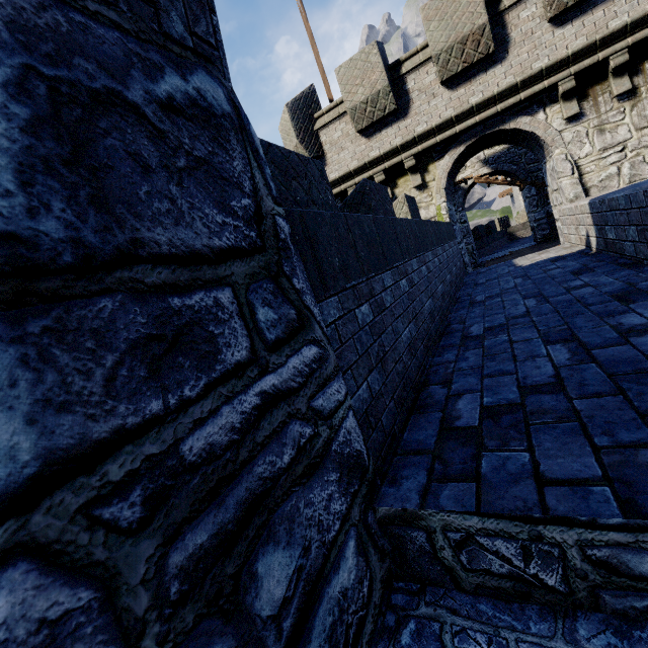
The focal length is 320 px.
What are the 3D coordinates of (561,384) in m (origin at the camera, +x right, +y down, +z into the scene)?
(1.71, 0.43, 2.34)

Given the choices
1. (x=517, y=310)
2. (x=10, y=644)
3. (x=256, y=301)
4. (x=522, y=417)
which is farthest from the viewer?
(x=517, y=310)

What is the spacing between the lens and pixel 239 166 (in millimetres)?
1470

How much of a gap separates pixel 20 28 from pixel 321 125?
37.2 ft

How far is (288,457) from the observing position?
1290 millimetres

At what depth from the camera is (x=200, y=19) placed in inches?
57.1

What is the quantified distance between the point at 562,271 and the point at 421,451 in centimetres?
541

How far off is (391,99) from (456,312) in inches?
286

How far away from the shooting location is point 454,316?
5422mm

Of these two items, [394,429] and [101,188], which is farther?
[394,429]

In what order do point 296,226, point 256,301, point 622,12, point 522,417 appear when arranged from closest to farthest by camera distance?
point 256,301, point 296,226, point 522,417, point 622,12

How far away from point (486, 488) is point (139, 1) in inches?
99.5

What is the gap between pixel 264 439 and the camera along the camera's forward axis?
1205 millimetres

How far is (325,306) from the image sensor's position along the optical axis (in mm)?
1925

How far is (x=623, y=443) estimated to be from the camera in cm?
162

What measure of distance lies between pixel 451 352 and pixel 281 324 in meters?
2.78

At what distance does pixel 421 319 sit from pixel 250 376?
301cm

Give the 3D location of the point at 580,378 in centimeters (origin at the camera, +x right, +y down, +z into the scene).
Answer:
(181, 38, 228)

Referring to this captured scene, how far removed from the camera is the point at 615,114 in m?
7.99

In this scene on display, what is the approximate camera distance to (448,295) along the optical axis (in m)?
6.01

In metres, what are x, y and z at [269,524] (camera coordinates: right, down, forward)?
(-0.19, 0.70, 1.13)

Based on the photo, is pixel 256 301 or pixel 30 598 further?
pixel 256 301

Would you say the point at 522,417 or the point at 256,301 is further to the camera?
the point at 522,417
